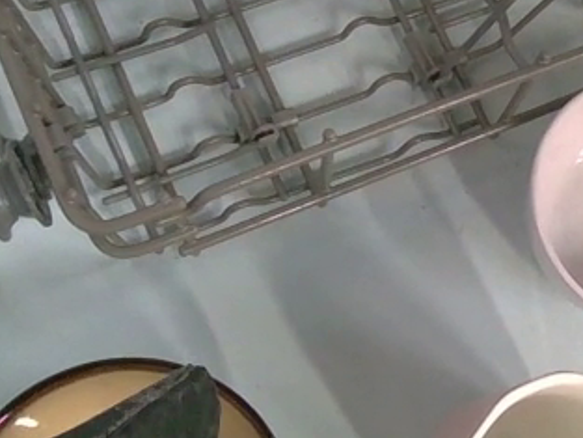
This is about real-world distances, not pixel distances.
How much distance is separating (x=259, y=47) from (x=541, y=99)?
13.4cm

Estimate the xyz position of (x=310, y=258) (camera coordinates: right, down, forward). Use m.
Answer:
(0.010, 0.018, 0.362)

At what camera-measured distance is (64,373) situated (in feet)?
0.957

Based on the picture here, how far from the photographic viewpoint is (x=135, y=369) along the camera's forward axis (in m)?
0.295

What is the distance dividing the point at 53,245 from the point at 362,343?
13.7 cm

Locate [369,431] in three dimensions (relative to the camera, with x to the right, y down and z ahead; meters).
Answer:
(0.034, 0.093, 0.344)

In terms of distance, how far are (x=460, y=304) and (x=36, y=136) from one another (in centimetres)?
18.6

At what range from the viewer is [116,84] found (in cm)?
37.9

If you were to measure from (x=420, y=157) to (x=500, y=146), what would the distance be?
0.062 m

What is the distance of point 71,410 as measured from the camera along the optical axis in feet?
0.974

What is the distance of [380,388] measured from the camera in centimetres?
34.8

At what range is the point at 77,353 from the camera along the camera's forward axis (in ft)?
1.154

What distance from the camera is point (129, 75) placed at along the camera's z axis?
1.246 feet

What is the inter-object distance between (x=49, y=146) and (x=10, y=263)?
102mm

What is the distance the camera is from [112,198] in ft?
1.174

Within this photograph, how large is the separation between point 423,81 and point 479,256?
0.280 ft

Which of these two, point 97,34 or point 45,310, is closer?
point 45,310

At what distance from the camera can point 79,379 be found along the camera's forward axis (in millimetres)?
293

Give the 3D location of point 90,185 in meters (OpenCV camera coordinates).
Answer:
(-0.082, -0.013, 0.366)
